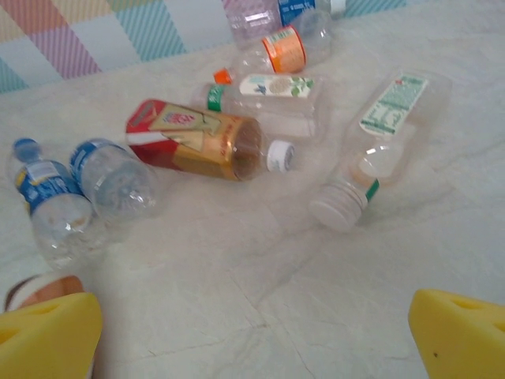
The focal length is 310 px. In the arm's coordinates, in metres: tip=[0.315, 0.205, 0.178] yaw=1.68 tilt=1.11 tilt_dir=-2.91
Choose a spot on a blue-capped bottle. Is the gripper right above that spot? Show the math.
Blue-capped bottle: at (69, 234)
Spot straight below the gripper: (310, 370)
Error right in the picture ≈ -0.199 m
Error up in the picture ≈ 0.107 m
Picture right, in the arm's axes = (cos(yaw), sin(yaw)) = (cos(1.68), sin(1.68)) = (-0.109, 0.994)
Picture up, in the arm's axes = (-sin(yaw), cos(yaw)) = (-0.994, -0.109)
Move = error right × picture right + error up × picture up = -0.199 × (-0.109, 0.994) + 0.107 × (-0.994, -0.109) = (-0.085, -0.209) m
Target = tip + move = (0.315, 0.205) + (-0.085, -0.209) = (0.230, -0.004) m
Distance to move = √((-0.085)² + (-0.209)²) = 0.226 m
Lined up (within 0.02 m)? 0.226 ≥ 0.02, so no
